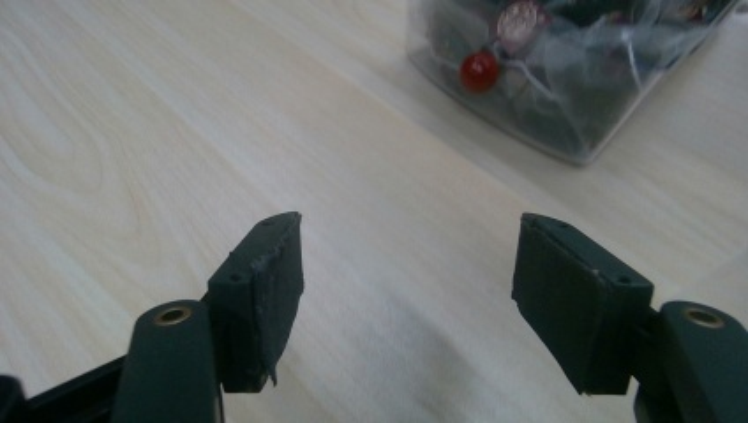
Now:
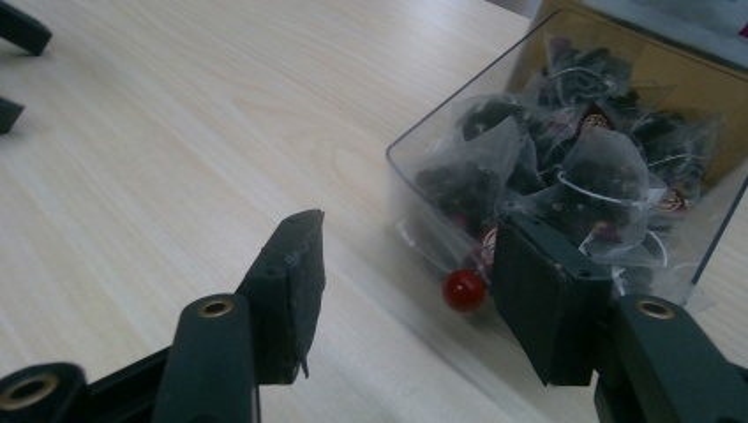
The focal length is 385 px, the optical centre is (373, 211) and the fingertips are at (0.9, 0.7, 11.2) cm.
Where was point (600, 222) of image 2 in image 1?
[615, 12]
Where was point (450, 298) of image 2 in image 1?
[465, 78]
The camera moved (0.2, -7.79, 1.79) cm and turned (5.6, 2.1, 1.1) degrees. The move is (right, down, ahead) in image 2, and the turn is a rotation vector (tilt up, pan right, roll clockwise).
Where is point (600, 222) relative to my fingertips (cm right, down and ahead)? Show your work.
In image 1: (615, 12)
Lens distortion: small
Corrected for the turn = (615, 12) rotated by (-5.6, -2.1, -1.1) degrees = (583, 57)
Parallax in y = 57 - 222 = -165 px
Pixels from centre = 57 - 211 = -154 px
Depth = (focal length × move down - pixels from centre × move ahead) / parallax = (385 × (-7.79) - (-154) × 1.79) / (-165) = (-2999.15 - (-275.66)) / (-165) = -2723.49 / (-165) = 16.5 cm
Right of the camera = (x - centre x) × depth / focal length = (600 - 373) × 16.5 / 385 = 9.7 cm
Down from the camera = (y - centre y) × depth / focal length = (222 - 211) × 16.5 / 385 = 0.5 cm
Offset = (right, down, depth) - fingertips = (9.7, 0.5, 16.5) - (0.9, 0.7, 11.2) = (8.8, -0.2, 5.3) cm
Would the fingertips close on that exact spot? no
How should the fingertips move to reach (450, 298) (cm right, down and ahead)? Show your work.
In image 1: (465, 78)
Lens distortion: small
Corrected for the turn = (465, 78) rotated by (-5.6, -2.1, -1.1) degrees = (446, 118)
Parallax in y = 118 - 298 = -180 px
Pixels from centre = 118 - 211 = -93 px
Depth = (focal length × move down - pixels from centre × move ahead) / parallax = (385 × (-7.79) - (-93) × 1.79) / (-180) = (-2999.15 - (-166.47)) / (-180) = -2832.68 / (-180) = 15.7 cm
Right of the camera = (x - centre x) × depth / focal length = (450 - 373) × 15.7 / 385 = 3.1 cm
Down from the camera = (y - centre y) × depth / focal length = (298 - 211) × 15.7 / 385 = 3.5 cm
Offset = (right, down, depth) - fingertips = (3.1, 3.5, 15.7) - (0.9, 0.7, 11.2) = (2.2, 2.8, 4.5) cm
Would the fingertips close on that exact spot? no
